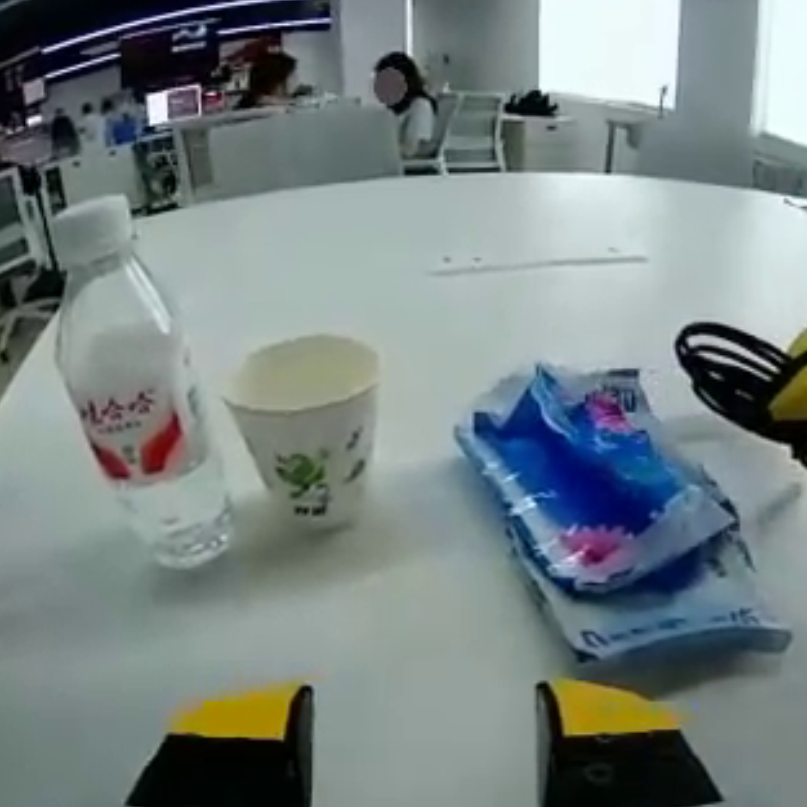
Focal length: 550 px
Where in the image can you see a paper cup? Write "none" for anything that's not in the picture.
column 308, row 429

Give a pixel on any pack, and its distance along the optical axis in cm. Write "none" for anything that's not in the picture.
column 620, row 509, 24.4 cm

Where in the image can you see a bottle? Write "none" for anything that's not in the picture.
column 143, row 393

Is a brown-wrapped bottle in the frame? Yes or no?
No.

